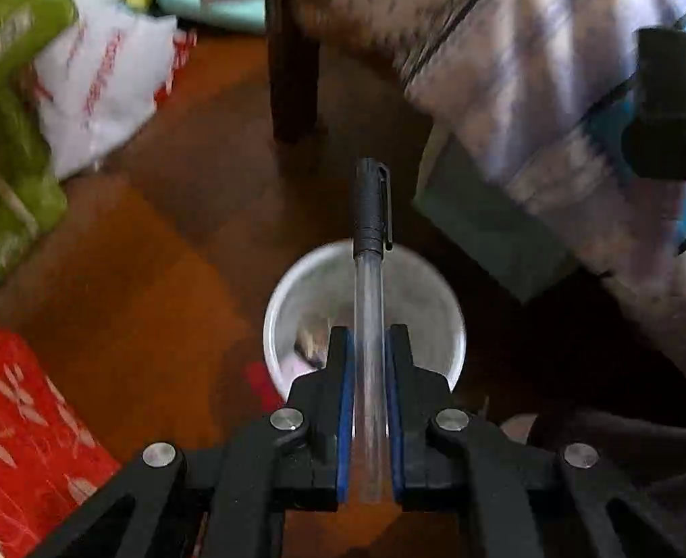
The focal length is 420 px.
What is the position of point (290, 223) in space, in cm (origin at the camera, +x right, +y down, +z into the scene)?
(-7.9, -8.2, 61.7)

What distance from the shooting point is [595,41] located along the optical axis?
7.55 inches

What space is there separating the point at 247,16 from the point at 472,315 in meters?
0.702

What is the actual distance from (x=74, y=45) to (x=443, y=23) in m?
0.575

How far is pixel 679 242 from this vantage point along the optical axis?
216 millimetres

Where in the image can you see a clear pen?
[371, 286]

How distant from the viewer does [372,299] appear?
13.3 cm

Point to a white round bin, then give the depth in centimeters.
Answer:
(289, 300), 40.2 centimeters

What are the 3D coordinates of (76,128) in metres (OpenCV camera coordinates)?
(-0.448, -0.233, 0.551)

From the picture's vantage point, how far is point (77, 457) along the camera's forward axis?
0.389 metres

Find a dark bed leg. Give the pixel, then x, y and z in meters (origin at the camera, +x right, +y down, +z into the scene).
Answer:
[289, 57], at (-0.071, -0.276, 0.465)

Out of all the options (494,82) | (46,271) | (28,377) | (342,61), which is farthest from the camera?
(342,61)

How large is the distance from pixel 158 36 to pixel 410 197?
1.698 ft

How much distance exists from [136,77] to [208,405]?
21.01 inches

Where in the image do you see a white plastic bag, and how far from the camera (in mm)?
(107, 90), 547 mm

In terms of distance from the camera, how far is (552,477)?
64 mm

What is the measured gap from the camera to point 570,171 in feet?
0.829

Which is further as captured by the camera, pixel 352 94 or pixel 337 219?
pixel 352 94

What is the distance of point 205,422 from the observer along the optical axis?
20.32 inches

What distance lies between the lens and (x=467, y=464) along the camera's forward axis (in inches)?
2.70

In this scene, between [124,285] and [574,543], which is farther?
[124,285]
